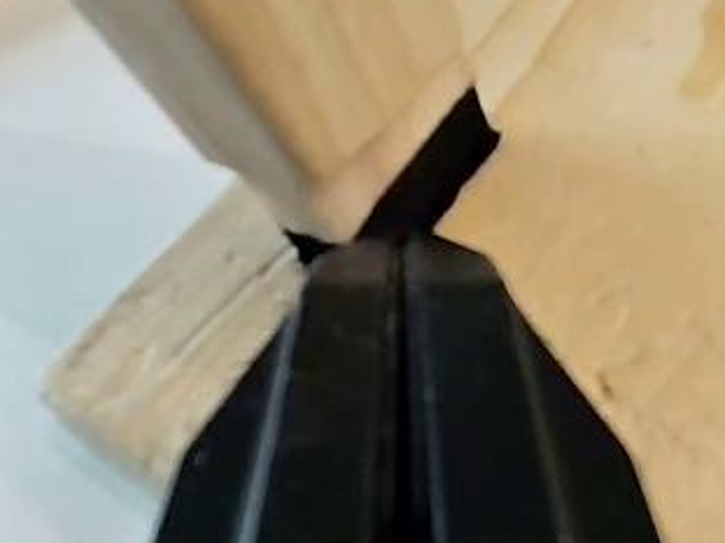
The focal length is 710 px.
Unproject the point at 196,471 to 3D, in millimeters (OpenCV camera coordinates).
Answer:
(-14, 17, 62)

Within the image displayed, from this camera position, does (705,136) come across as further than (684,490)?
Yes

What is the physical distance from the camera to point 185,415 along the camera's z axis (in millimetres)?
91

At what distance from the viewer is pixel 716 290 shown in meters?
0.095

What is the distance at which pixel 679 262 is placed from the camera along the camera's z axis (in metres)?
0.098

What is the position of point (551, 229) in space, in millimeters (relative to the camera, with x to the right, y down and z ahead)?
(28, -6, 103)

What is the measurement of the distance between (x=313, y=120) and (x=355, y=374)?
3.3 cm

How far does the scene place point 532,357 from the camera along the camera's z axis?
0.224 feet

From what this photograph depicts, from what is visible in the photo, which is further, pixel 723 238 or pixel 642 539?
pixel 723 238

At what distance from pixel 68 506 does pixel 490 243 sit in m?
0.070

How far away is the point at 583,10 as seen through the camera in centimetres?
13.6

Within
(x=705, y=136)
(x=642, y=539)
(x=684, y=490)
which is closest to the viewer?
(x=642, y=539)

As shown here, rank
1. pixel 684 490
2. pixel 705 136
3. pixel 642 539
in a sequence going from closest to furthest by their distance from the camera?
pixel 642 539 → pixel 684 490 → pixel 705 136

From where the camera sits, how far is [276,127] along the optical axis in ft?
0.267

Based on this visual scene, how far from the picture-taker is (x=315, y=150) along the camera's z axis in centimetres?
8.6

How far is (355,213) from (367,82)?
0.017 metres

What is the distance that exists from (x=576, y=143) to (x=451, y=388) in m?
0.064

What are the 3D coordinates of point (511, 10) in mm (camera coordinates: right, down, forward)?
(30, -53, 140)

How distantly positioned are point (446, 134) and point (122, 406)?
60 millimetres

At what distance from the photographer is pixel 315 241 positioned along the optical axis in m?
0.099

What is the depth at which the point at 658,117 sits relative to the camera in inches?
4.54

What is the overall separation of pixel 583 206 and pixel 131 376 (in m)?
0.069
